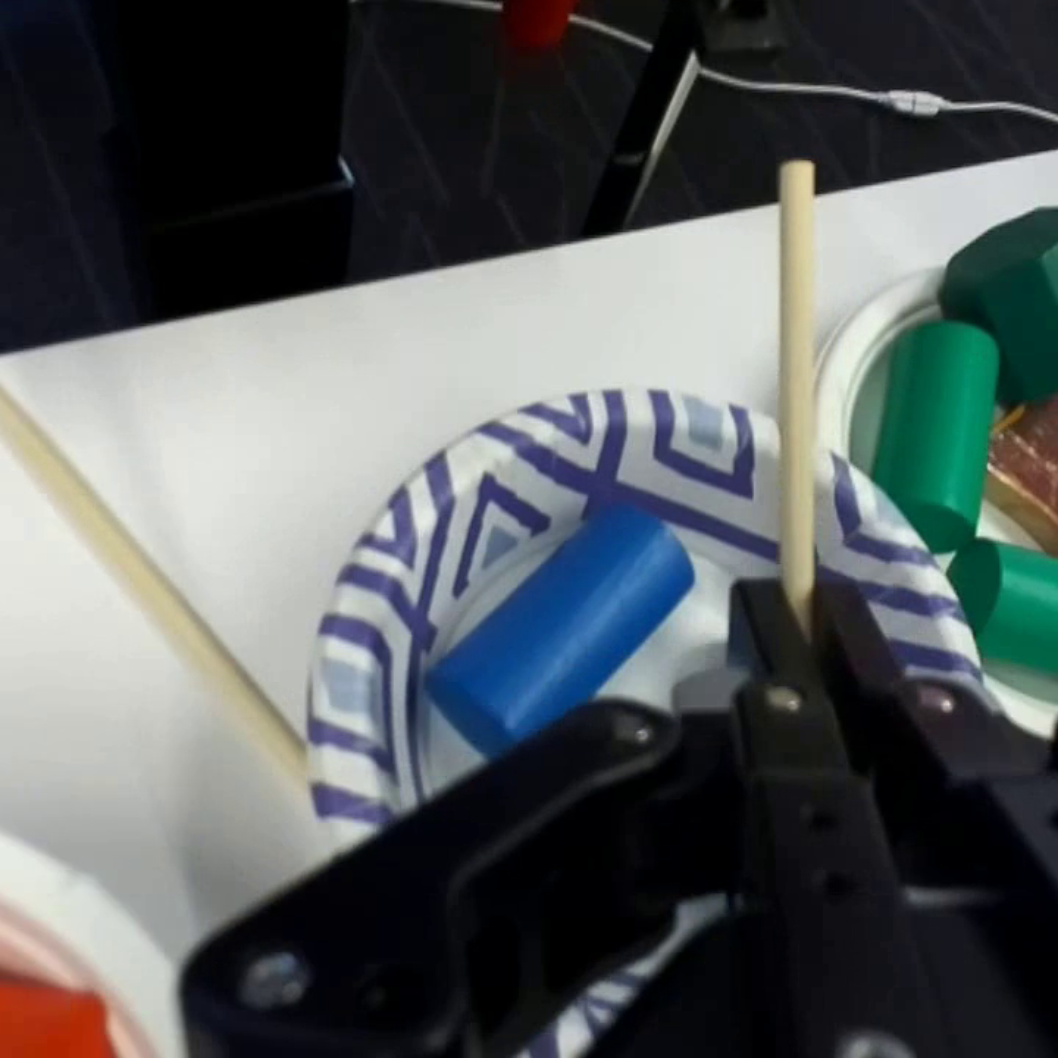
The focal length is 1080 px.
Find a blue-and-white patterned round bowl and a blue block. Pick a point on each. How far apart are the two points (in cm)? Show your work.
Blue-and-white patterned round bowl: at (669, 453), depth ≈ 25.5 cm
Blue block: at (538, 659), depth ≈ 22.7 cm
Gap in the image plane ≈ 5.4 cm
Depth gap = 25.5 − 22.7 = 2.8 cm
Total distance = √(gap in the image plane² + depth gap²) = √(5.4² + 2.8²) = 6.1 cm
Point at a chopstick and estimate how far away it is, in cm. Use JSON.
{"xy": [55, 475], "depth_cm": 24.1}
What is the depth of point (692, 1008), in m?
0.084
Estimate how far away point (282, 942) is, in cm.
8.8
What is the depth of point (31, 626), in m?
0.230
